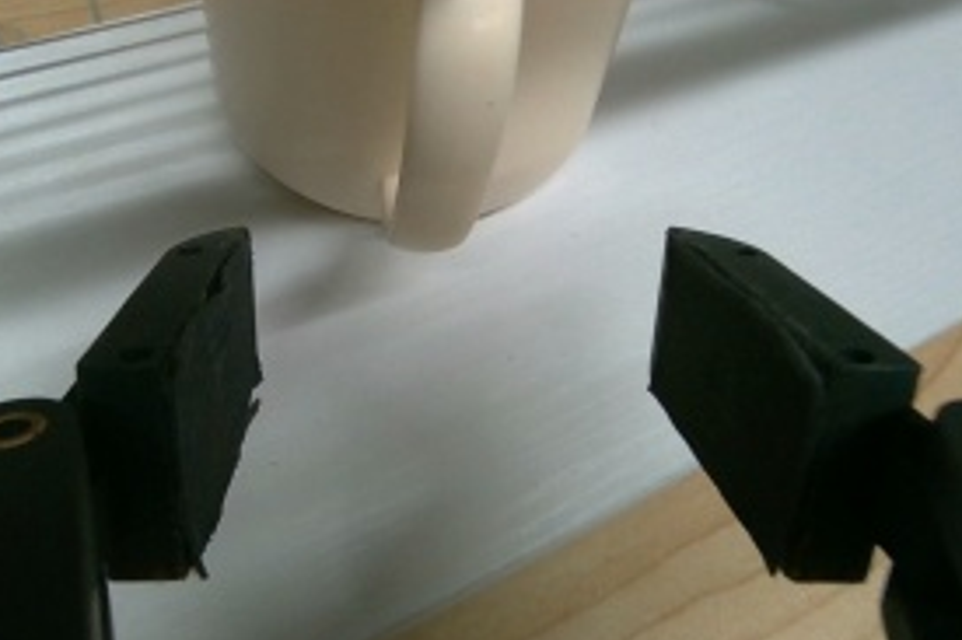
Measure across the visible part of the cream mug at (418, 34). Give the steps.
Actual span ~ 7.2 cm
Edge pixels: (211, 34), (617, 34)
Span in the image = 617 - 211 = 406 px
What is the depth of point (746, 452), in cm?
8.1
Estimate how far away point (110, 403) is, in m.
0.069
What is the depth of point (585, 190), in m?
0.169
